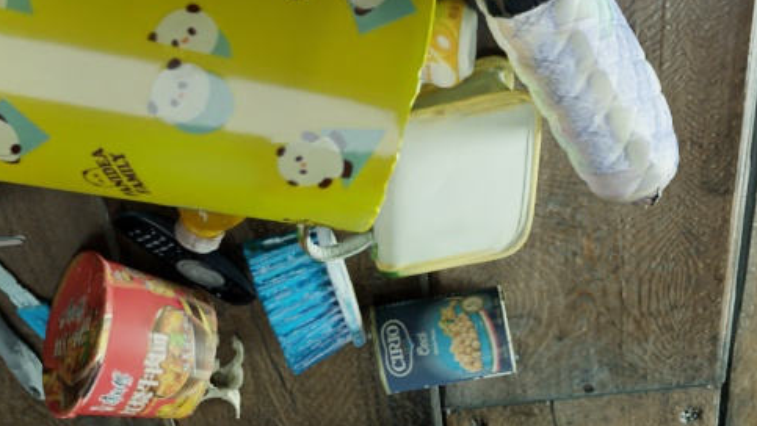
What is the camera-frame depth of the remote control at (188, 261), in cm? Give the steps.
Opposite edges: (121, 210), (255, 299)
Real span across the view ~ 13.0 cm
Span in pixels = sqrt((255 - 121)**2 + (299 - 210)**2) = 161 px
Focal length ~ 1440 px
Depth = focal length * real span / span in pixels = 1440 * 13.0 / 161 = 116.3 cm
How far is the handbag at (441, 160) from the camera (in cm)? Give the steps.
Opposite edges: (497, 56), (328, 258)
Real span across the view ~ 19.4 cm
Span in pixels = sqrt((497 - 328)**2 + (258 - 56)**2) = 263 px
Depth = focal length * real span / span in pixels = 1440 * 19.4 / 263 = 106.2 cm
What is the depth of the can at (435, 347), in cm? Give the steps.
Opposite edges: (375, 351), (509, 328)
Real span across the view ~ 11.3 cm
Span in pixels = sqrt((509 - 375)**2 + (351 - 328)**2) = 136 px
Depth = focal length * real span / span in pixels = 1440 * 11.3 / 136 = 119.6 cm
